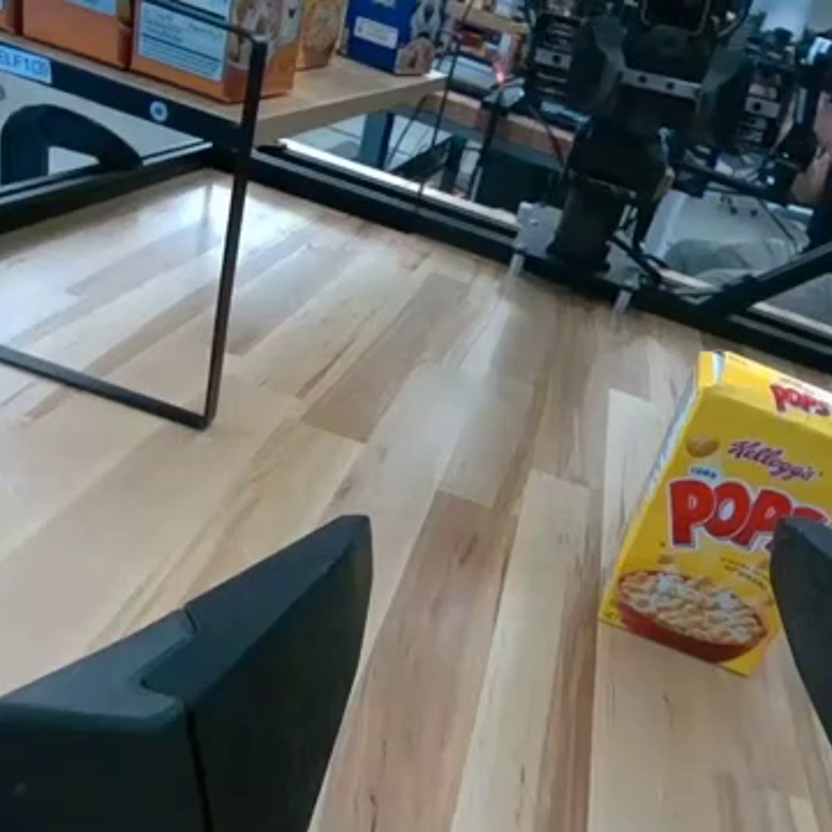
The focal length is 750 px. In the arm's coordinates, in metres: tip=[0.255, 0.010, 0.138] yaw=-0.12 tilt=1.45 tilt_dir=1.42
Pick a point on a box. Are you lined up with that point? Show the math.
Box: at (773, 458)
Where the gripper would land if lowered vertically: below the picture
Error right in the picture ≈ 0.105 m
Error up in the picture ≈ 0.159 m
Picture right, in the arm's axes = (cos(yaw), sin(yaw)) = (cos(-0.12), sin(-0.12)) = (0.993, -0.120)
Picture up, in the arm's axes = (-sin(yaw), cos(yaw)) = (0.120, 0.993)
Move = error right × picture right + error up × picture up = 0.105 × (0.993, -0.120) + 0.159 × (0.120, 0.993) = (0.123, 0.145) m
Goal = tip + move = (0.255, 0.010) + (0.123, 0.145) = (0.378, 0.155) m
Distance to move = √(0.123² + 0.145²) = 0.190 m
Lined up (within 0.02 m)? 0.190 ≥ 0.02, so no
